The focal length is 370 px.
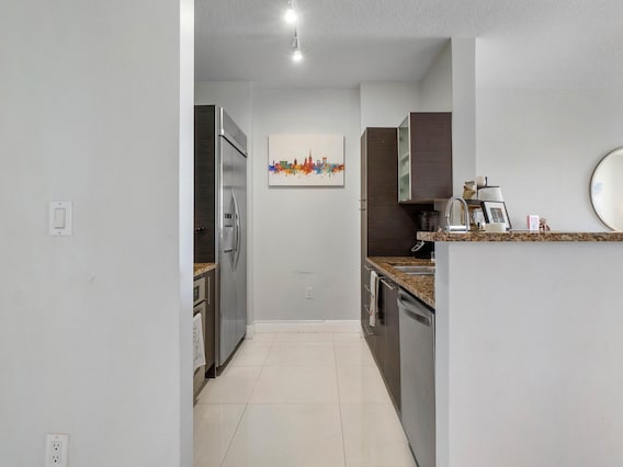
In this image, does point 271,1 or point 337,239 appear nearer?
point 271,1

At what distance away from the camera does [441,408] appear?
1.37 m

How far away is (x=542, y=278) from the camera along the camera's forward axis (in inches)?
52.2

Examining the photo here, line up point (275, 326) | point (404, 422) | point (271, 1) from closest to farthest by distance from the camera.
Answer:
point (404, 422)
point (271, 1)
point (275, 326)

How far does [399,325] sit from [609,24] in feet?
9.52

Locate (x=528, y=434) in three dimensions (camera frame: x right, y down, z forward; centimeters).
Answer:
(74, 69, 131)

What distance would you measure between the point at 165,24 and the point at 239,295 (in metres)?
2.70

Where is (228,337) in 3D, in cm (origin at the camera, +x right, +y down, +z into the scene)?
(-71, 88, 315)

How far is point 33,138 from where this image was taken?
1.23 metres

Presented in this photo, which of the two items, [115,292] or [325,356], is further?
[325,356]

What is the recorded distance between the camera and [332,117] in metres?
4.27

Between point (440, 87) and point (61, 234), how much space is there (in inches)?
130

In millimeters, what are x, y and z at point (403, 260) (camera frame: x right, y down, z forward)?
(800, 236, 3307)

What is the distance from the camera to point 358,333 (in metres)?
4.19

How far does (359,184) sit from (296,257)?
1.09m

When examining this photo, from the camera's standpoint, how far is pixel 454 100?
3.14 meters

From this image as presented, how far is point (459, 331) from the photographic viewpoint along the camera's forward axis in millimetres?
1309

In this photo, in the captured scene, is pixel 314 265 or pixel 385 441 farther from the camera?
pixel 314 265

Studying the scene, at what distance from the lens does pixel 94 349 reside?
1241 mm

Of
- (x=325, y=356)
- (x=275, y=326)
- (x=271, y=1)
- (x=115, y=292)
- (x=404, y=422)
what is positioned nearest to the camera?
(x=115, y=292)

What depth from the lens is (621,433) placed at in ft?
4.35

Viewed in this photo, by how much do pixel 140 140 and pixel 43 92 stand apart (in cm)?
37

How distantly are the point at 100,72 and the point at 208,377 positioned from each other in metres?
2.33
